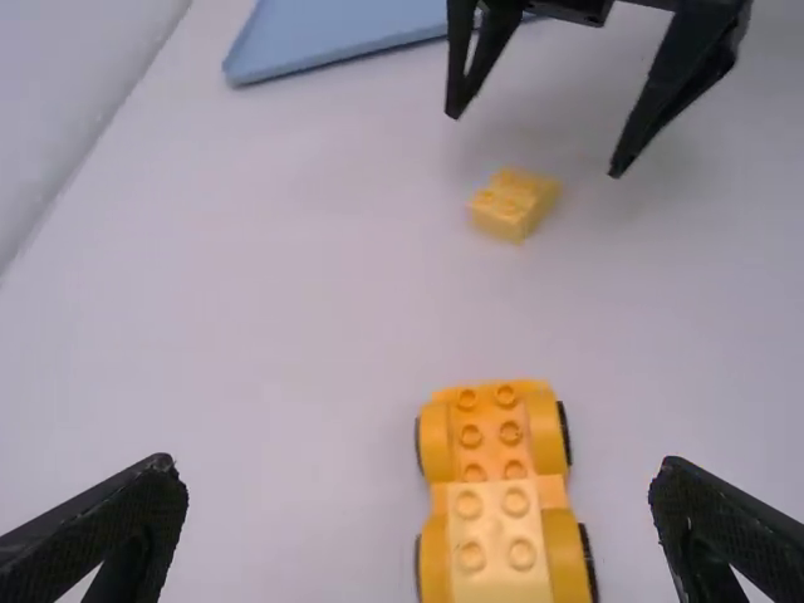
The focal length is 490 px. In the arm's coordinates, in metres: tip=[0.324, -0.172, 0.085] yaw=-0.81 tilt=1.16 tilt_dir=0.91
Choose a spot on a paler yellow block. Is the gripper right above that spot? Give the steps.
Paler yellow block: pixel (496, 547)
Where the gripper would land: (498, 567)
Gap right in the image ≈ 0.000 m
Gap up in the image ≈ 0.007 m
Image right, in the arm's axes = (cos(yaw), sin(yaw)) = (cos(-0.81), sin(-0.81)) = (0.689, -0.724)
Image up, in the arm's axes = (-sin(yaw), cos(yaw)) = (0.724, 0.689)
Move = gap right × image right + gap up × image up = 0.000 × (0.689, -0.724) + 0.007 × (0.724, 0.689) = (0.005, 0.005) m
Target = tip + move = (0.324, -0.172) + (0.005, 0.005) = (0.329, -0.167) m
Distance to move = √(0.005² + 0.005²) = 0.007 m
Lined up (within 0.02 m)? 0.007 < 0.02, so yes
